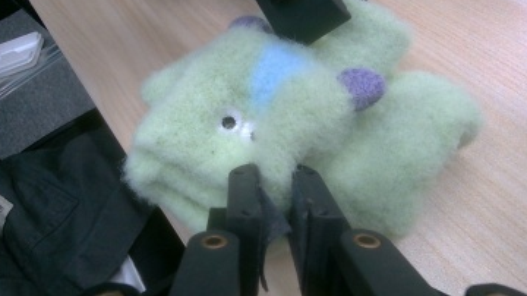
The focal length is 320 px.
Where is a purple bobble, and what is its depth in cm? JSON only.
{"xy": [363, 82], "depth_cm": 9.8}
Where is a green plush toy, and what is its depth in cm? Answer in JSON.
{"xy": [268, 101], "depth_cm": 10.4}
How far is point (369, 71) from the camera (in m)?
0.098
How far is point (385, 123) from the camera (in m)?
0.107
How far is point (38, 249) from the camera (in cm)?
23.0
